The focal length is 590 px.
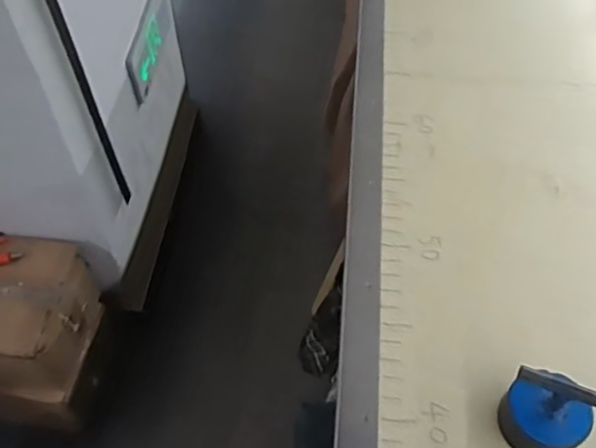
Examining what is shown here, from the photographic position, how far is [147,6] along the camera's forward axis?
4.882ft

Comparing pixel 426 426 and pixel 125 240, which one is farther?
pixel 125 240

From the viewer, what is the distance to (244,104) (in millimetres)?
1890

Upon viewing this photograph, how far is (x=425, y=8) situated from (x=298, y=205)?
0.767m

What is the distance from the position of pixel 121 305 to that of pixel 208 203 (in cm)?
43.2

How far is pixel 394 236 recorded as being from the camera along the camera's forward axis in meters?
0.837

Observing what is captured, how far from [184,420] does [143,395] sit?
123 mm

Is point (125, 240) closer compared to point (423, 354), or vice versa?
point (423, 354)

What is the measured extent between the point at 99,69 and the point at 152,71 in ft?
0.760

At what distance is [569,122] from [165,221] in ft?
3.680

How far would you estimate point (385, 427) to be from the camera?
2.203ft

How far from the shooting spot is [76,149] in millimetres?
1189

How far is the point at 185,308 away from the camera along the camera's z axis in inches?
62.82

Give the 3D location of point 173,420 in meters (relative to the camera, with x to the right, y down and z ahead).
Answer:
(-0.306, 0.483, 1.444)

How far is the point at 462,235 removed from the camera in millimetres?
850

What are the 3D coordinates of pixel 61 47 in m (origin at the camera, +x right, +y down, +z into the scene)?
(-0.424, -0.315, 1.070)

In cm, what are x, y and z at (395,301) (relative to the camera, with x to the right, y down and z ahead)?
(12.8, 10.2, 77.5)

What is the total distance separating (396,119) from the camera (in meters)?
0.984

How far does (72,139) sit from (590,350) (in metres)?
0.976

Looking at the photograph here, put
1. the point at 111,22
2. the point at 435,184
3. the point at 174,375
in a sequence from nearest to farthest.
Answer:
1. the point at 435,184
2. the point at 111,22
3. the point at 174,375

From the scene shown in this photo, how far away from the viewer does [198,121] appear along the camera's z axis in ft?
6.630

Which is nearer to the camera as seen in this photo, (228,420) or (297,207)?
(228,420)

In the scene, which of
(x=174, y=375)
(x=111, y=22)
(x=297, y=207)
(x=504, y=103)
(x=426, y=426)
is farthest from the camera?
(x=297, y=207)
